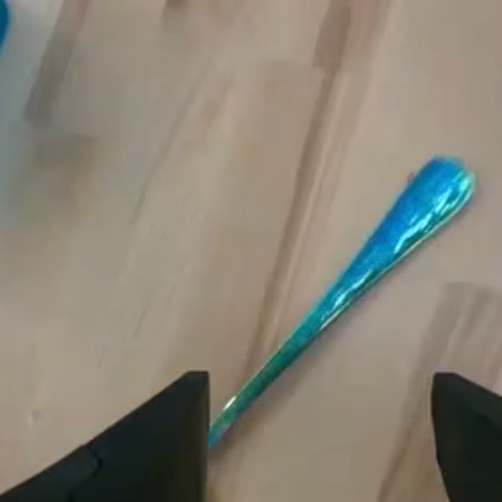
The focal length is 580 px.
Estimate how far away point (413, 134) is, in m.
0.208
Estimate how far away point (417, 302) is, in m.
0.200
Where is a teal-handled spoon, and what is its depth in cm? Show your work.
Location: (436, 193)
Edge pixels: (222, 409), (464, 166)
Apparent size = sqrt((464 - 222)^2 + (409 - 166)^2) = 343 px
Physical size ≈ 12.0 cm
Depth = focal length * physical size / apparent size = 580 * 12.0 / 343 = 20.3 cm
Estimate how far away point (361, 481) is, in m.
0.195
